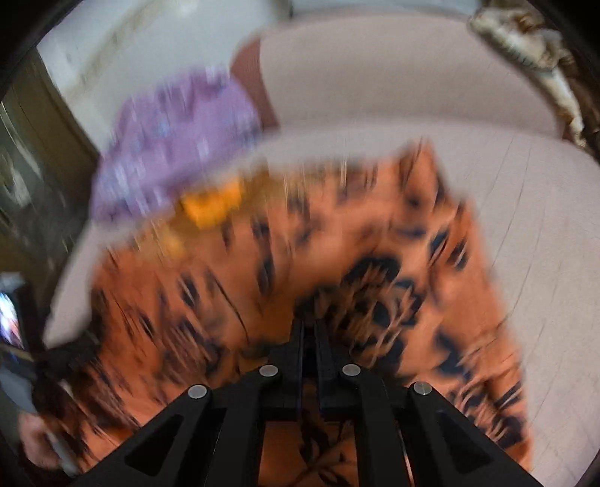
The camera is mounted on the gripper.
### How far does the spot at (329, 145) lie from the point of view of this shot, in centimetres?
Close to 26.5 centimetres.

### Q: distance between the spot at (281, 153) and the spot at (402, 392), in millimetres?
Straight line: 299 millimetres.

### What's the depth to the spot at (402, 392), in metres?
Its depth is about 0.067 metres.

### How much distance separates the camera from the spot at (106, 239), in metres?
0.322 metres from the camera.

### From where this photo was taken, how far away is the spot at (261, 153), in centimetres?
Roughly 30.0 centimetres.

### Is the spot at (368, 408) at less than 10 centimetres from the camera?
Yes.

